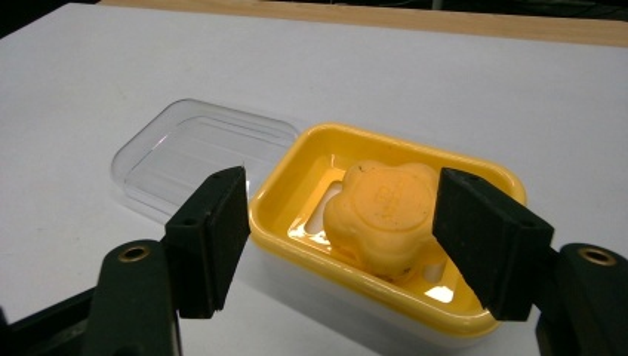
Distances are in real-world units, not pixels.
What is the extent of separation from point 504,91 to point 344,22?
0.19 m

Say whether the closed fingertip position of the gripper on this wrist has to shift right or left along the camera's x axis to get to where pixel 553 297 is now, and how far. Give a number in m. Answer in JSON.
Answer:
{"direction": "right", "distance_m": 0.039}

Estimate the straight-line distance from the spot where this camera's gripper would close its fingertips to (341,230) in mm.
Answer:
44

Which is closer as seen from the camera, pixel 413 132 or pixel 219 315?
pixel 219 315

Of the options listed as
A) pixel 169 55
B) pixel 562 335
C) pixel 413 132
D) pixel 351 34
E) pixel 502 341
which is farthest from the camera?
pixel 169 55

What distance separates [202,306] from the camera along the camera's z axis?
0.07 meters

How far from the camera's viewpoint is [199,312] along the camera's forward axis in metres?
0.07

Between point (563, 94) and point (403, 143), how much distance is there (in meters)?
0.16

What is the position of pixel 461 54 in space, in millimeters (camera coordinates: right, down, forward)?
(136, -113, 295)

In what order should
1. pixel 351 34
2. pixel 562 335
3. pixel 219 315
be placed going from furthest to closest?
pixel 351 34 → pixel 219 315 → pixel 562 335

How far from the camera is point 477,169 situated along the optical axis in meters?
0.17

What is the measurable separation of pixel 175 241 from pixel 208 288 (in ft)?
0.04

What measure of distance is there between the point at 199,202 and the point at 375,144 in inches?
5.35

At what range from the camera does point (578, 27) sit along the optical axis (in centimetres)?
29.8

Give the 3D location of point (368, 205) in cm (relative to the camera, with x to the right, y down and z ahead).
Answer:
(2.6, 1.3, 15.2)

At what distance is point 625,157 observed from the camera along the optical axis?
0.666ft

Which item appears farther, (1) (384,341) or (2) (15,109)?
(2) (15,109)

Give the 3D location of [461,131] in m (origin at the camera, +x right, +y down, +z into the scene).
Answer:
(0.108, -0.034, 0.235)

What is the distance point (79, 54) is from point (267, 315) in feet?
1.41

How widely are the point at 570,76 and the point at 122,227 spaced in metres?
0.36

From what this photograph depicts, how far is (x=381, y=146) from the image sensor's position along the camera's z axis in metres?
0.19

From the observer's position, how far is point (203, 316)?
72mm

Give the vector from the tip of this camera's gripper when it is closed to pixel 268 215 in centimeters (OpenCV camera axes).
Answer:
(-3.4, 1.5, 6.7)

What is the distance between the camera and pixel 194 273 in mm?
70

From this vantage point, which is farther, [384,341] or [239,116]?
[239,116]

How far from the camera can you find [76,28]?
18.19 inches

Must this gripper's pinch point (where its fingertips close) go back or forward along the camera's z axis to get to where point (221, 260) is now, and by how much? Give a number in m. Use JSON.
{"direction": "back", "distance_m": 0.037}
